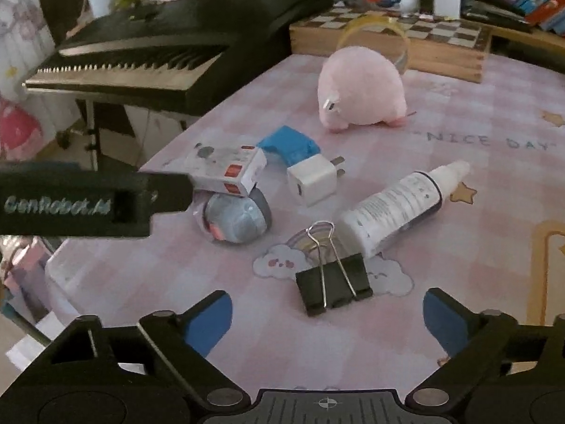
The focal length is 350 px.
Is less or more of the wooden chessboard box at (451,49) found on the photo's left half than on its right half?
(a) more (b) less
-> (b)
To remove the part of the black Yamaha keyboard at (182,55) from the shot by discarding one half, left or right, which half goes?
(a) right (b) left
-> (b)
